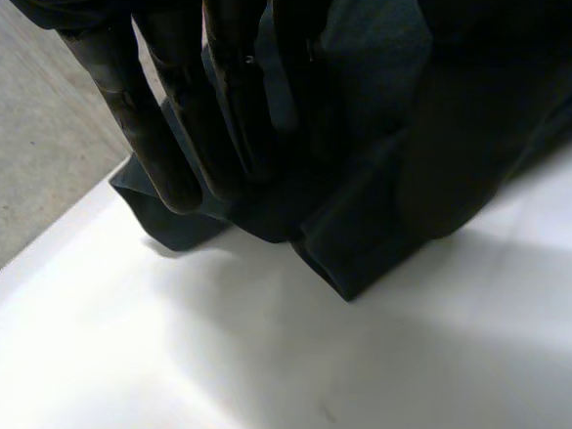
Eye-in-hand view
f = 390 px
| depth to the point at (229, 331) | 14 centimetres |
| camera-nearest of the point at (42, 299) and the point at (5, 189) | The point at (42, 299) |
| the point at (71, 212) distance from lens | 48 centimetres |
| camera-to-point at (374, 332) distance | 11 centimetres |
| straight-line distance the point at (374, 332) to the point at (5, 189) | 52 centimetres |
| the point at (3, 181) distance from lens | 47 centimetres |
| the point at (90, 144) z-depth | 53 centimetres |
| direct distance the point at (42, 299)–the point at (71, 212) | 23 centimetres |
